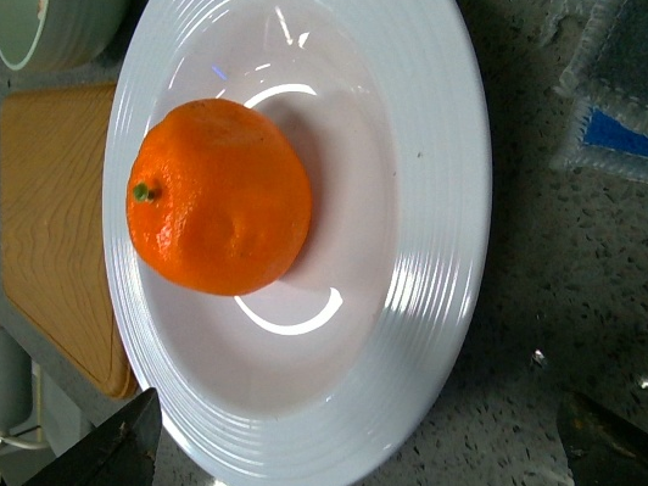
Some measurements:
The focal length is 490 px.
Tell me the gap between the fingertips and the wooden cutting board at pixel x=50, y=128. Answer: Approximately 38.5 centimetres.
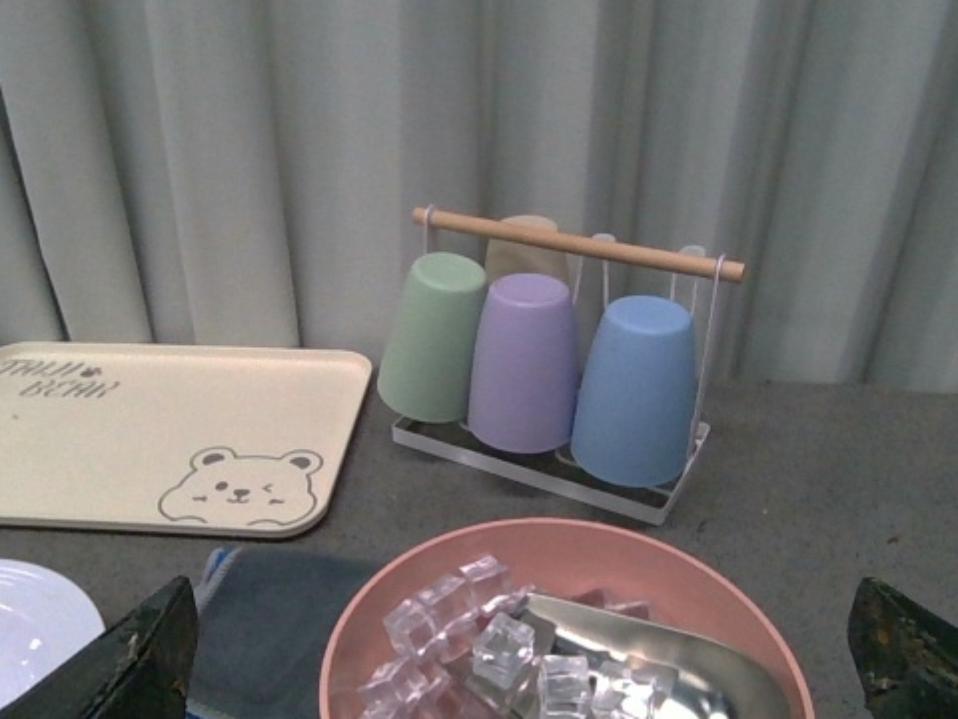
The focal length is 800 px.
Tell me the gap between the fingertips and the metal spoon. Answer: Approximately 25.6 centimetres.
